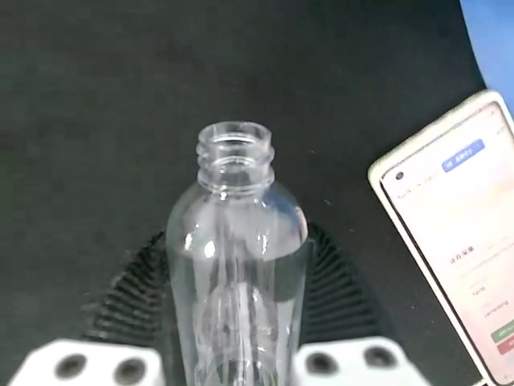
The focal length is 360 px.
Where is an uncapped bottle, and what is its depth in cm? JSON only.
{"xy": [238, 273], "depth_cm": 11.3}
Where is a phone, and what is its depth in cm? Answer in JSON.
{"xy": [450, 240], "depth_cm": 19.2}
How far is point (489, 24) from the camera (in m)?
0.168
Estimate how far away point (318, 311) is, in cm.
9.4
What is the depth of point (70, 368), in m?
0.077
